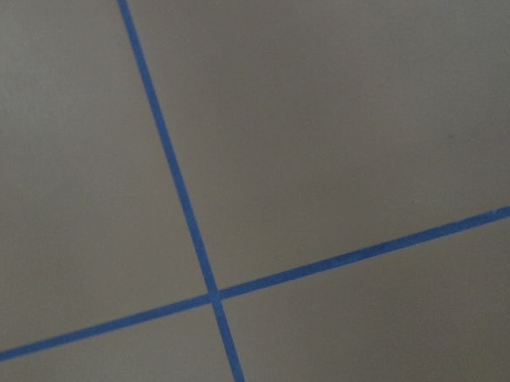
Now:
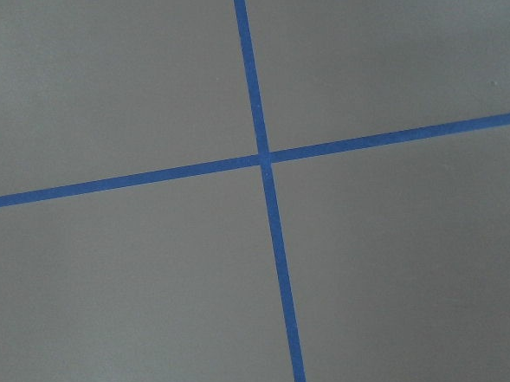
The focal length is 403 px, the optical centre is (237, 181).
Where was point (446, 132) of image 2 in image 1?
[377, 253]
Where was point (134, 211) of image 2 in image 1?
[104, 359]
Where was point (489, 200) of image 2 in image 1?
[429, 314]
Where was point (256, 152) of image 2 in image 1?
[206, 292]
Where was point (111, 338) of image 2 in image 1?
out of view
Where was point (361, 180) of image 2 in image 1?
[305, 308]
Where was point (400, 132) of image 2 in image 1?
[334, 257]
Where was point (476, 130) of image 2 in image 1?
[406, 248]
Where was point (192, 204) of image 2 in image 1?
[155, 347]
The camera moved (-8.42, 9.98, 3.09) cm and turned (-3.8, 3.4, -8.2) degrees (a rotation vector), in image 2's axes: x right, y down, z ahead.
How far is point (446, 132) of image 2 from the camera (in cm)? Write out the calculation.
Same point in image 1: (377, 253)
Lens distortion: small
Corrected for the turn = (377, 253) rotated by (3.8, -3.4, 8.2) degrees = (340, 242)
Parallax in y = 242 - 132 = 110 px
Pixels from centre = 242 - 181 = 61 px
Depth = (focal length * move down - pixels from centre * move ahead) / parallax = (403 * 9.98 - 61 * 3.09) / 110 = (4021.94 - 188.49) / 110 = 3833.45 / 110 = 34.8 cm
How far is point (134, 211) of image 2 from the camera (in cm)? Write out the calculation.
Same point in image 1: (104, 359)
Lens distortion: small
Corrected for the turn = (104, 359) rotated by (3.8, -3.4, 8.2) degrees = (58, 310)
Parallax in y = 310 - 211 = 99 px
Pixels from centre = 310 - 181 = 129 px
Depth = (focal length * move down - pixels from centre * move ahead) / parallax = (403 * 9.98 - 129 * 3.09) / 99 = (4021.94 - 398.61) / 99 = 3623.33 / 99 = 36.6 cm
